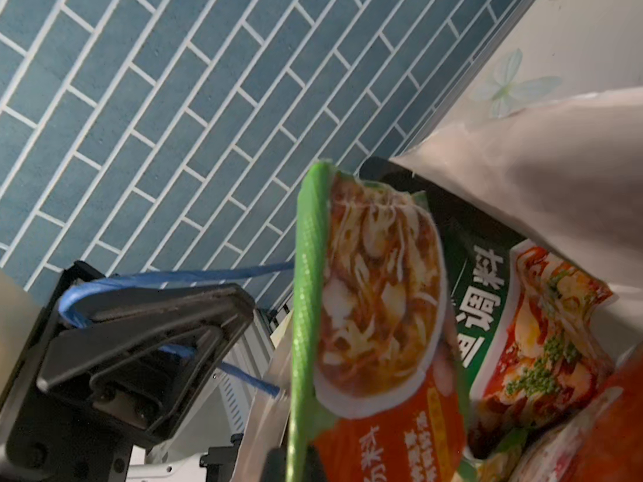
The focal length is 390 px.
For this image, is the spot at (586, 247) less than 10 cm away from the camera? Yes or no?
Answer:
No.
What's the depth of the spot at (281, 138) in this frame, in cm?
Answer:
58.3 cm.
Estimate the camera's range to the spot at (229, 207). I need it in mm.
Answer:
596 mm.
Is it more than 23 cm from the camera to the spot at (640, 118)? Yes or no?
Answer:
No.
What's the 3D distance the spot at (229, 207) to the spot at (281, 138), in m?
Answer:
0.126 m.
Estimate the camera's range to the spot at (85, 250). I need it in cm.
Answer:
52.4 cm.
